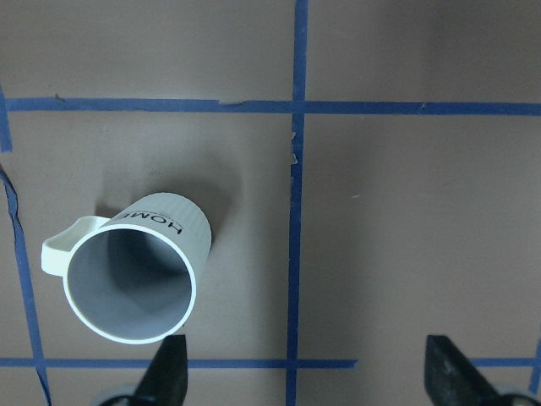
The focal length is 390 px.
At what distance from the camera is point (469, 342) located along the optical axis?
1.221 ft

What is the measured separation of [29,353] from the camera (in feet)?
1.217

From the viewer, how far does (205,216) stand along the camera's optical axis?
33.8 centimetres

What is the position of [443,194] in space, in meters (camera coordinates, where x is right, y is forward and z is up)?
(0.146, 0.336, 0.008)

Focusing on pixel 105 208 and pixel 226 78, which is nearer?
pixel 226 78

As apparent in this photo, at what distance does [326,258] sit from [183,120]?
0.558 feet

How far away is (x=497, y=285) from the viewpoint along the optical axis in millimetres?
358

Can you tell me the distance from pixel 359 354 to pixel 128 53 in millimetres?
333

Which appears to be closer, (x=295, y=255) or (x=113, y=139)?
(x=113, y=139)

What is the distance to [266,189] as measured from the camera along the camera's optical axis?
13.10 inches

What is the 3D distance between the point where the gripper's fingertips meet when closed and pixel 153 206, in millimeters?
171

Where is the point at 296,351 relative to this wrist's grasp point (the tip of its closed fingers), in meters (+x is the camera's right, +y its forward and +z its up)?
(0.010, 0.213, -0.082)

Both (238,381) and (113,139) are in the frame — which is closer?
(113,139)

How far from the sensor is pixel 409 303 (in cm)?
36.2

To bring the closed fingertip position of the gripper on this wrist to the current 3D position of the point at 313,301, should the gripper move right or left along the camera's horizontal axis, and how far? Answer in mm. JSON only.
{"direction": "right", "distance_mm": 25}

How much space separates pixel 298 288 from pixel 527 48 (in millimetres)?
271

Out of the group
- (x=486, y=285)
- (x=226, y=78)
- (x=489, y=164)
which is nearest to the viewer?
(x=226, y=78)

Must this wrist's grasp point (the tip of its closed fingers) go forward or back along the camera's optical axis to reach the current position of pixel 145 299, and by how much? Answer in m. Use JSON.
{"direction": "forward", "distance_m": 0.144}

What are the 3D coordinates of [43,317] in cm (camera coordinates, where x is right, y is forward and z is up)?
(-21.2, 36.2, -10.5)

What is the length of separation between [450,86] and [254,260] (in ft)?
0.714

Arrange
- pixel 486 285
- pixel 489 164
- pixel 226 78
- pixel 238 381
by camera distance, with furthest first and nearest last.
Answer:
1. pixel 238 381
2. pixel 486 285
3. pixel 489 164
4. pixel 226 78

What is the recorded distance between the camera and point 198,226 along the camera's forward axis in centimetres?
30.2

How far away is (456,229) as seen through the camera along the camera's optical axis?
0.344 m

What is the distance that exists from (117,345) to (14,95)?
0.773 feet

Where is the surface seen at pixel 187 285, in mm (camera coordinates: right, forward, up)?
(-70, 321, -66)

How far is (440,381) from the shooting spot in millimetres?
132

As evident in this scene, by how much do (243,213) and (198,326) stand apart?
0.119 meters
